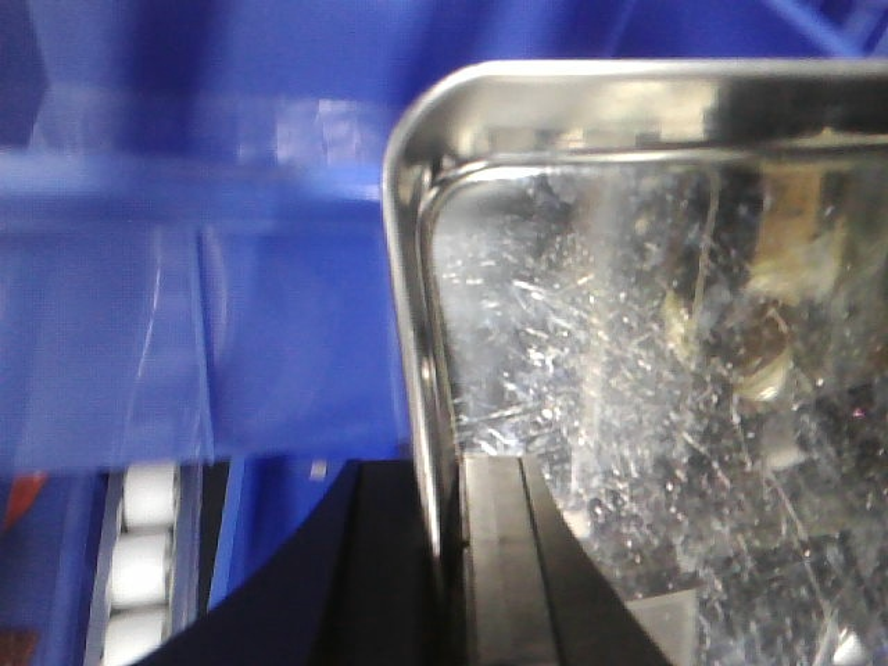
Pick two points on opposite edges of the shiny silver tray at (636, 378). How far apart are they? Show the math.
Physical span ≈ 12.7 cm
Endpoints: (636, 63), (636, 607)
Span in the image = 607 - 63 = 544 px
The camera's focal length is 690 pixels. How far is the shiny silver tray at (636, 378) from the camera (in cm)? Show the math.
Distance = focal length · physical span / span in the image = 690 · 12.7 / 544 = 16.1 cm
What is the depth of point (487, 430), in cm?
15.3
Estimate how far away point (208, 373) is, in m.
0.29
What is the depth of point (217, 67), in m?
0.52
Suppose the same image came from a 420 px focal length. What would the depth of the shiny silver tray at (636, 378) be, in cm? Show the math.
Distance = focal length · physical span / span in the image = 420 · 12.7 / 544 = 9.8 cm
